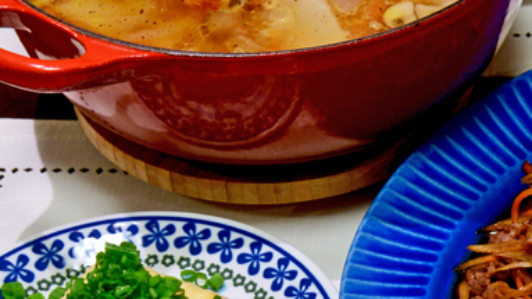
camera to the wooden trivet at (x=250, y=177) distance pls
747 mm
